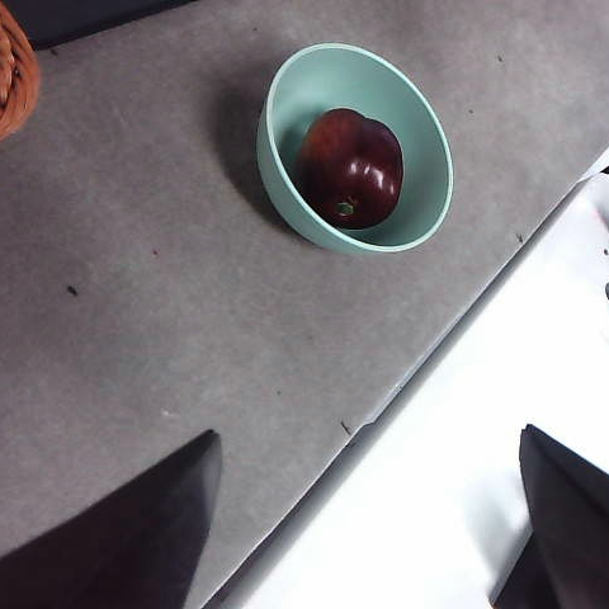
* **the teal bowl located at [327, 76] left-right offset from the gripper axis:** 3 centimeters left
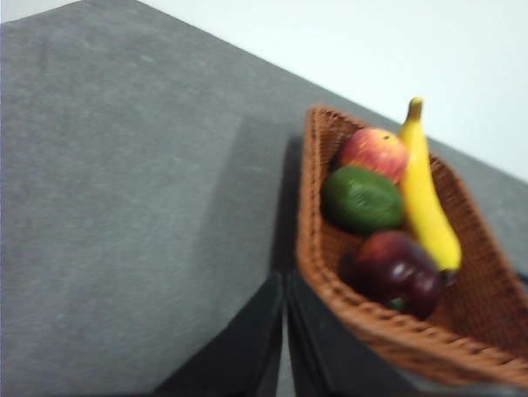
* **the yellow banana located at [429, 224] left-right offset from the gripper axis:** 13 centimeters right
